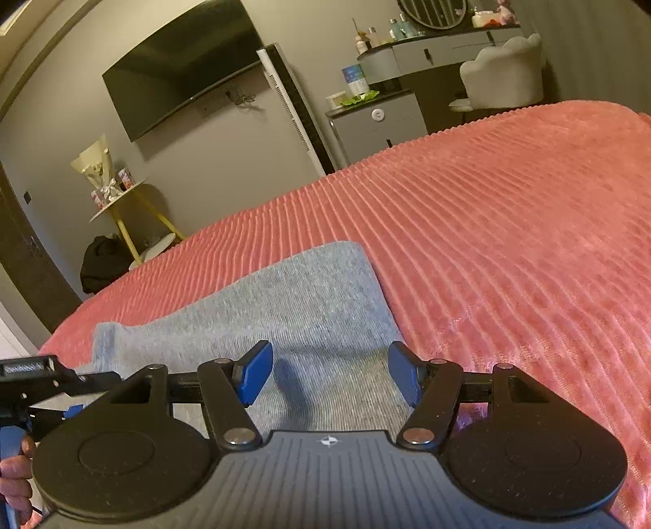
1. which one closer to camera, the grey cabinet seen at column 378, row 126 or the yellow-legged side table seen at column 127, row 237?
grey cabinet
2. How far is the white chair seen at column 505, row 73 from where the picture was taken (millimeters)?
881
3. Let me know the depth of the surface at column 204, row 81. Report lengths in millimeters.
1367
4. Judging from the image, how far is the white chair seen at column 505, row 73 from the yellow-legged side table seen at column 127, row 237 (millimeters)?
2069
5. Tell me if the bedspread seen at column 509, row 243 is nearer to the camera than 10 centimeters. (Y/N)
N.
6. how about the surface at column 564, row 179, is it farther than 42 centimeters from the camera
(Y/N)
N.
